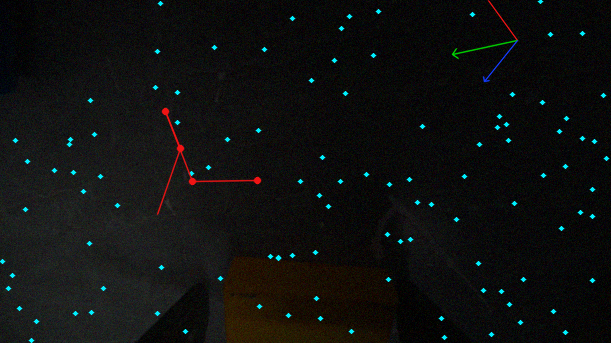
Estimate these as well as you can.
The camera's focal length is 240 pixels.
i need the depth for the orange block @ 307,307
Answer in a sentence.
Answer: The camera is separated from the orange block @ 307,307 by 79 mm.
